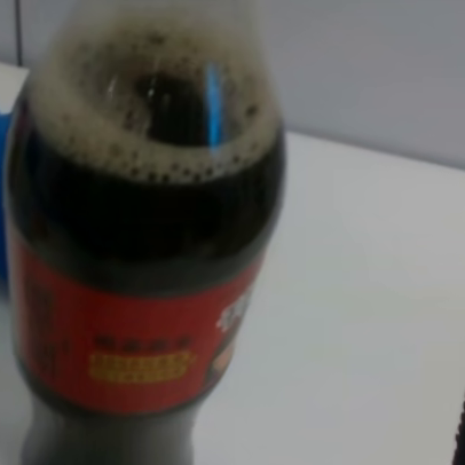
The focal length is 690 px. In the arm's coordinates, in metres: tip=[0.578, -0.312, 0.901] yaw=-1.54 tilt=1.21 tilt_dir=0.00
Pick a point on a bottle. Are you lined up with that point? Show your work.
Bottle: pixel (140, 302)
Spot straight below the gripper: below the picture
Gap right in the picture ≈ -0.016 m
Gap up in the picture ≈ 0.031 m
Picture right, in the arm's axes = (cos(yaw), sin(yaw)) = (cos(-1.54), sin(-1.54)) = (0.031, -1.000)
Picture up, in the arm's axes = (-sin(yaw), cos(yaw)) = (1.000, 0.031)
Move = gap right × picture right + gap up × picture up = -0.016 × (0.031, -1.000) + 0.031 × (1.000, 0.031) = (0.031, 0.017) m
Target = tip + move = (0.578, -0.312) + (0.031, 0.017) = (0.609, -0.295) m
Length of the move = √(0.031² + 0.017²) = 0.035 m
Lined up (within 0.02 m)? 0.035 ≥ 0.02, so no
